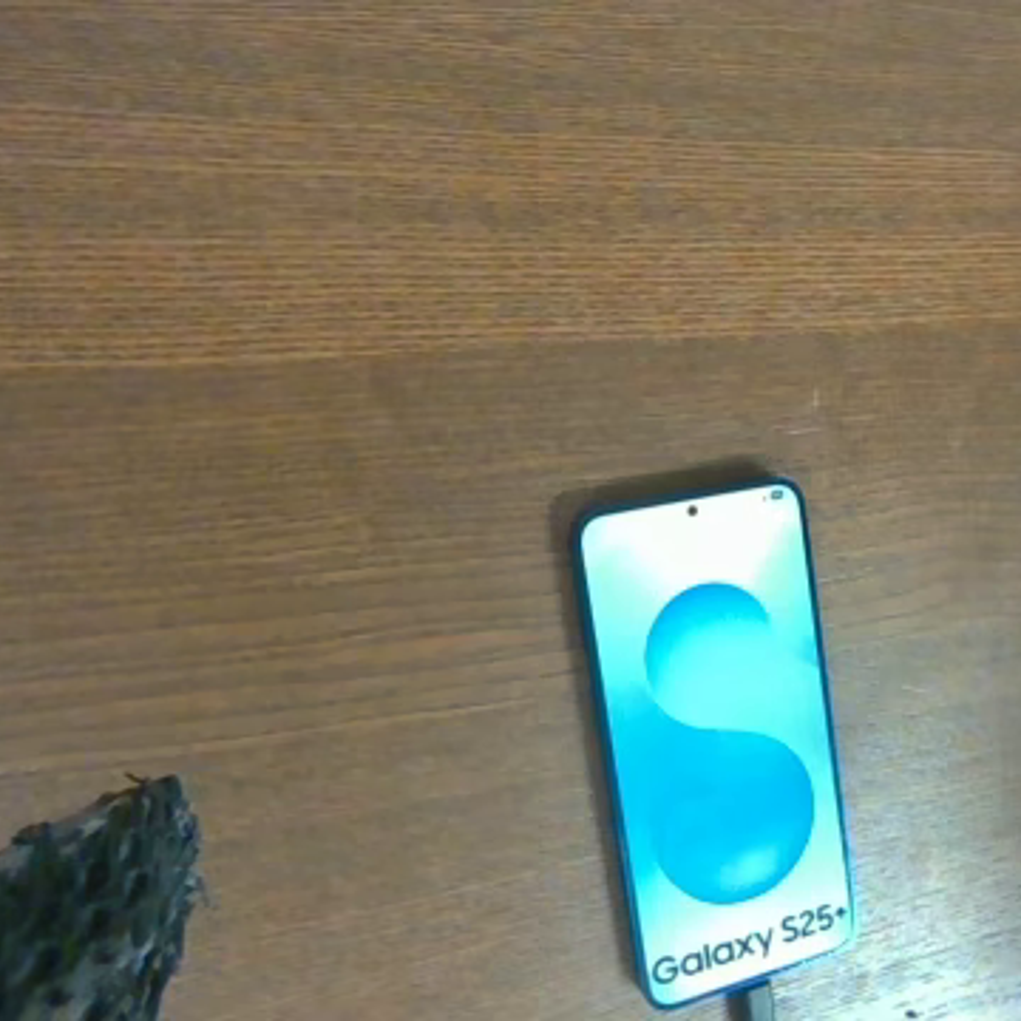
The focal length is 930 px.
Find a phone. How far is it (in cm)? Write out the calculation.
Pixel: (690, 562)
Edge pixels: (608, 761), (832, 725)
Span in the image = √((832 - 608)² + (761 - 725)²) = 227 px
Physical span ≈ 7.5 cm
Distance = focal length · physical span / span in the image = 930 · 7.5 / 227 = 30.7 cm
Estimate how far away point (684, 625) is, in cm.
28.3
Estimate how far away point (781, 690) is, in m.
0.294
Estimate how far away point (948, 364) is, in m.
0.321
